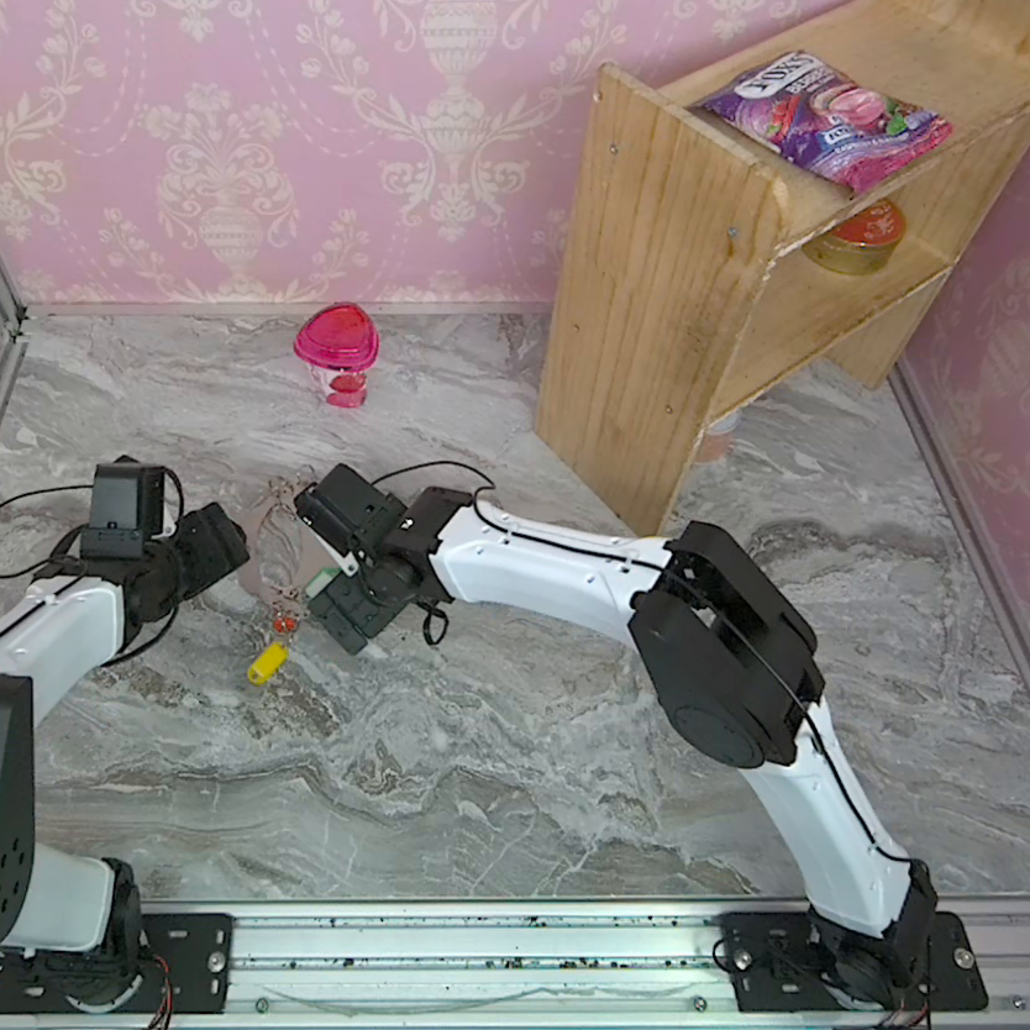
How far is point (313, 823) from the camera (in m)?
0.821
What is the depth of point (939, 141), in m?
0.751
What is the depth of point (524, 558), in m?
0.627
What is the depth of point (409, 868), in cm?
79.5
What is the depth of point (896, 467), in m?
1.074
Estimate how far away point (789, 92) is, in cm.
75.1
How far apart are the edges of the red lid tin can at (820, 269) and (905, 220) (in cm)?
10.1
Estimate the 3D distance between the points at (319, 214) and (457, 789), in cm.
68.5
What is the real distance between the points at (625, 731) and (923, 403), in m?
0.645
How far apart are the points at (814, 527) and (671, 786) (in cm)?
34.4
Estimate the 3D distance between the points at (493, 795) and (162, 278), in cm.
77.6
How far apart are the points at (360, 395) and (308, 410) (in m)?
0.068
